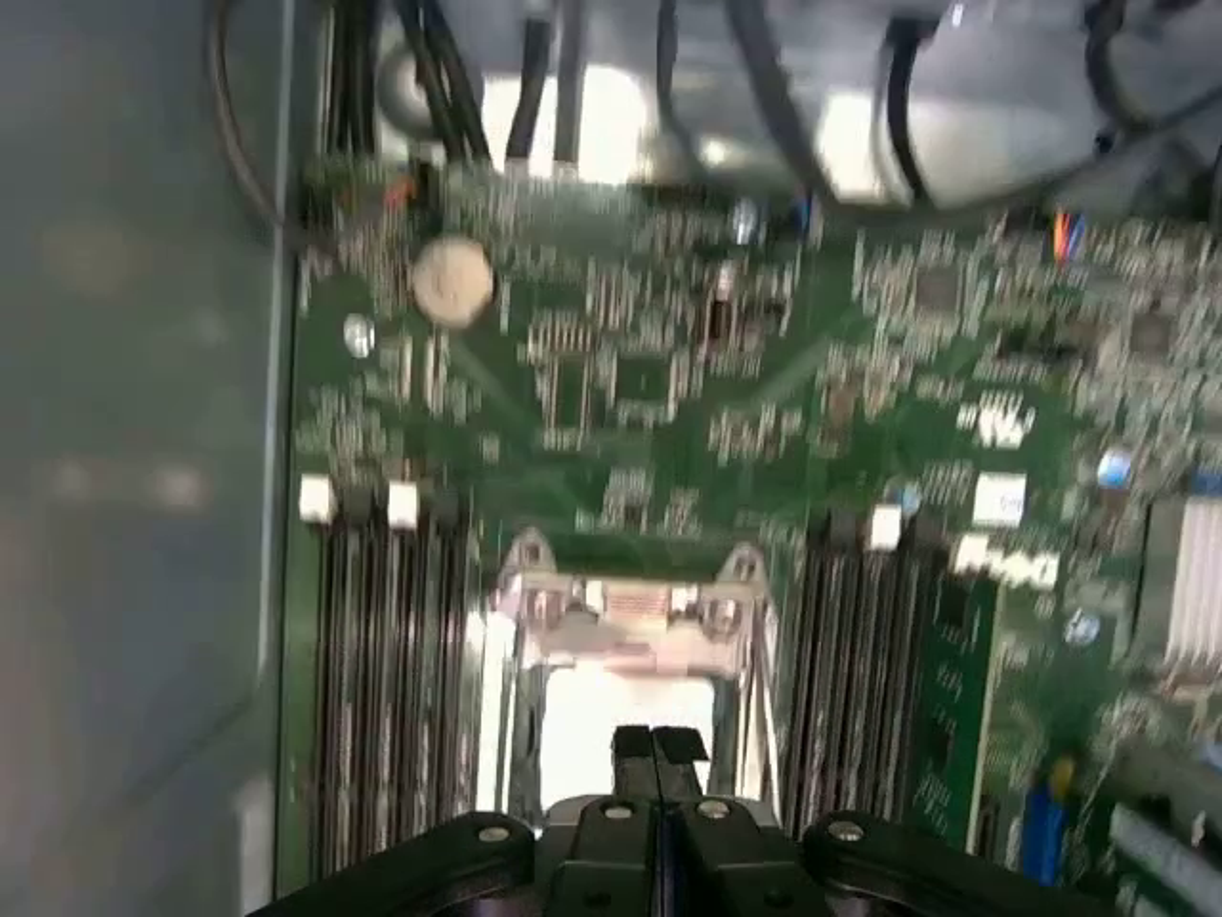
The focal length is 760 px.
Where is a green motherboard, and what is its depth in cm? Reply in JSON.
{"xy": [655, 381], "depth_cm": 19.5}
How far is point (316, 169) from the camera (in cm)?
18.7
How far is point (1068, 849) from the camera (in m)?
0.192
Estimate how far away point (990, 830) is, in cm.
20.6
